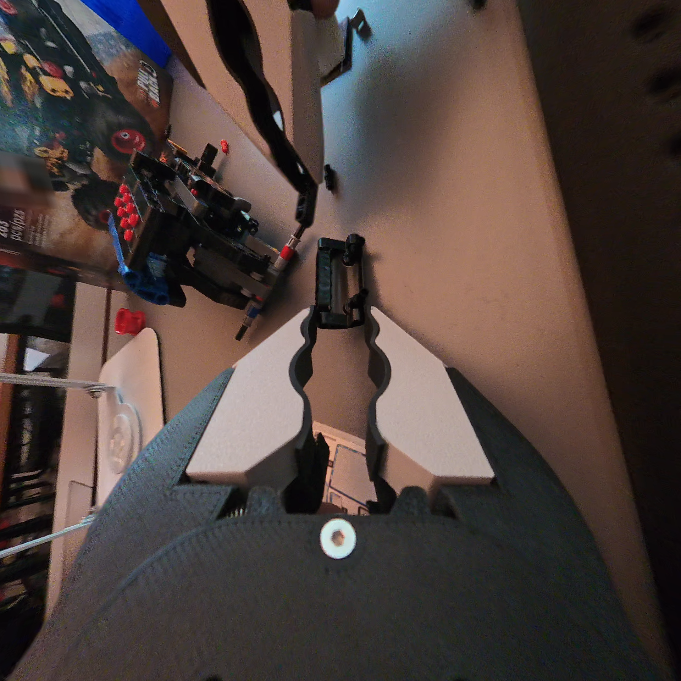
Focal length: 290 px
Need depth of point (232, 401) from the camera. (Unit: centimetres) 8.1 cm
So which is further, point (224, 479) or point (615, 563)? point (615, 563)
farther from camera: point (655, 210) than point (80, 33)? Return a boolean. false
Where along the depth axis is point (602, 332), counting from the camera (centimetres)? 9.8 cm
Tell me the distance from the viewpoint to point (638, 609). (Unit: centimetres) 9.1 cm
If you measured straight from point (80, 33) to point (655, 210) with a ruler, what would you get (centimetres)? 48.3 cm
